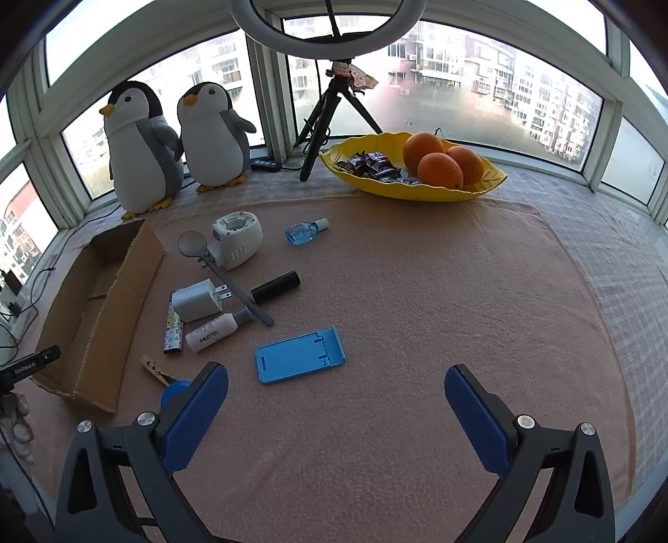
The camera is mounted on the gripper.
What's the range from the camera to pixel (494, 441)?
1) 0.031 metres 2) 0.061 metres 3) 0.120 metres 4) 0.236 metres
2
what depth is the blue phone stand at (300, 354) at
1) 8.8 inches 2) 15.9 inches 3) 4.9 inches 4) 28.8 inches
1
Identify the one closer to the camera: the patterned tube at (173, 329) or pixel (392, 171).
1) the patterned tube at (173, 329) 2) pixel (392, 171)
1
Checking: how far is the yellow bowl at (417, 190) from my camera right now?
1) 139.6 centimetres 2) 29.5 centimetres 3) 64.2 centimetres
2
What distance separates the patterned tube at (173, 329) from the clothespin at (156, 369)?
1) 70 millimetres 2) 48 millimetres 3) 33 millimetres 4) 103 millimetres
2
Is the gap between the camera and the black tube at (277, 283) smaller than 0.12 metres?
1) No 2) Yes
1
